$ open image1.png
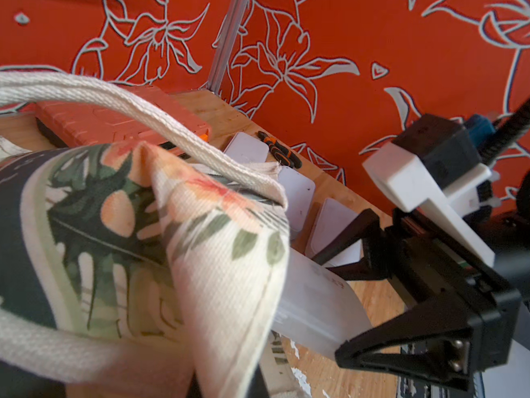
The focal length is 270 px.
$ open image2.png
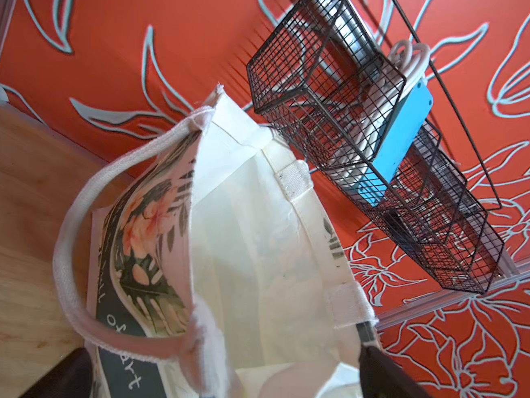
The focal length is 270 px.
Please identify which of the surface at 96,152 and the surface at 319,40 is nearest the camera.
the surface at 319,40

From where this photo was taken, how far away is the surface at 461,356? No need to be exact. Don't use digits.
eighty-seven centimetres

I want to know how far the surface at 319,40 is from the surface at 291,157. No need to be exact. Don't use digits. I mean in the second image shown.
nineteen centimetres

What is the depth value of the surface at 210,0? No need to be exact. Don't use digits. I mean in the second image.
thirty-four centimetres

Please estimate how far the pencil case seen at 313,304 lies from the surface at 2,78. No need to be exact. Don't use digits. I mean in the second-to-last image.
twenty-two centimetres

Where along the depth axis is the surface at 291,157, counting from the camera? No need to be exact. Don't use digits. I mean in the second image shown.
twenty-nine centimetres

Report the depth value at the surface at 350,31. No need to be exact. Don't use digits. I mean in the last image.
thirty-six centimetres

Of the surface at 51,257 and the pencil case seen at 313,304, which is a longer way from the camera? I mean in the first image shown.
the pencil case seen at 313,304

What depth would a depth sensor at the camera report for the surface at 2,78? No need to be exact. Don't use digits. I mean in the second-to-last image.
ten centimetres

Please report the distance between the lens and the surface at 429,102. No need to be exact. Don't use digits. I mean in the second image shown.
forty-one centimetres

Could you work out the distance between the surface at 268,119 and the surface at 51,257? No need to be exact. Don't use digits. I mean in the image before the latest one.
eighty-seven centimetres

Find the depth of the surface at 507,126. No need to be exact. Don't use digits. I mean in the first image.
seventeen centimetres

